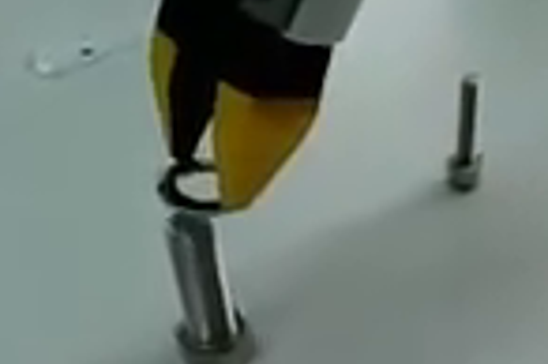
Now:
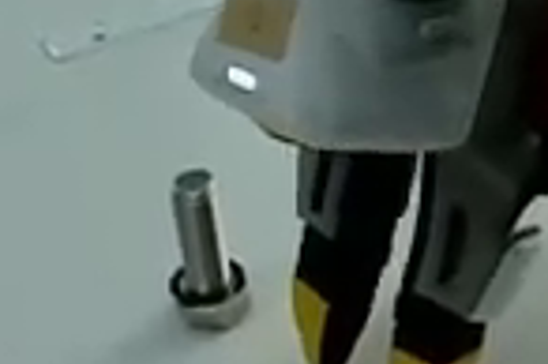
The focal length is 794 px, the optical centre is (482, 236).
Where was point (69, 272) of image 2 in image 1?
[60, 306]
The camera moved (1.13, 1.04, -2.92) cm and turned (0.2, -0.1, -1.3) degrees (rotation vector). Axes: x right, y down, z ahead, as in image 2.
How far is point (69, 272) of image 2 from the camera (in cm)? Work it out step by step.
In image 1: (60, 306)
Lens distortion: too large to triangulate
Depth ~ 33.8 cm
